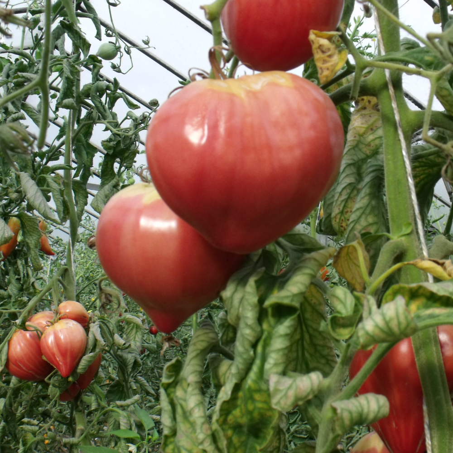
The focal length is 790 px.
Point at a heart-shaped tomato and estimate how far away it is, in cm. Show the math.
Pixel: (64, 345)
Opposite edges: (61, 374), (66, 319)
Span in the image = √((66 - 61)² + (374 - 319)²) = 55 px
Physical span ≈ 7.6 cm
Depth = focal length × physical span / span in the image = 790 × 7.6 / 55 = 109.2 cm
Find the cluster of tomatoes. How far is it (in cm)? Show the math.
Pixel: (52, 347)
Opposite edges: (12, 374), (89, 320)
Span in the image = √((89 - 12)² + (374 - 320)²) = 94 px
Physical span ≈ 13.6 cm
Depth = focal length × physical span / span in the image = 790 × 13.6 / 94 = 114.3 cm
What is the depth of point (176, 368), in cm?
65.6
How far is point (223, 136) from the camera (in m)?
0.59
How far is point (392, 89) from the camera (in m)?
0.69
